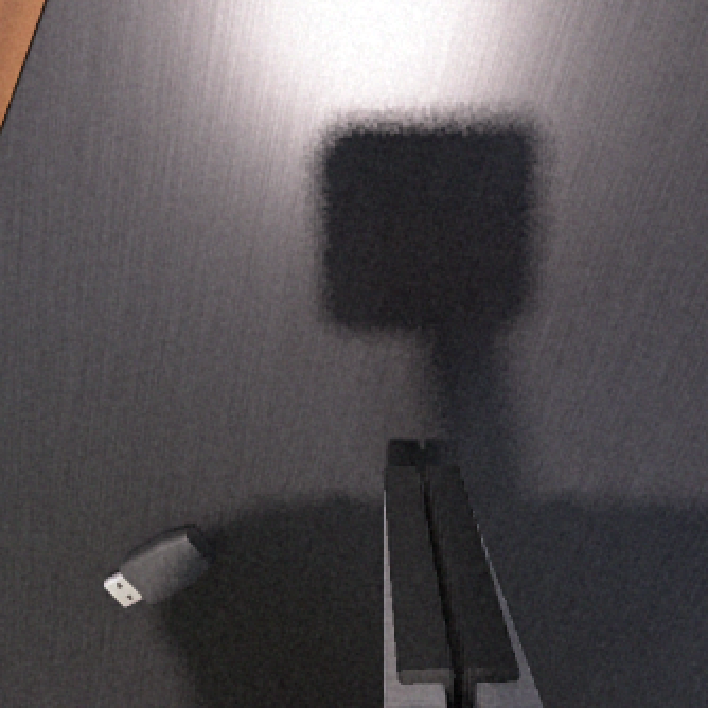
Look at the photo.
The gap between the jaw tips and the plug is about 6 centimetres.
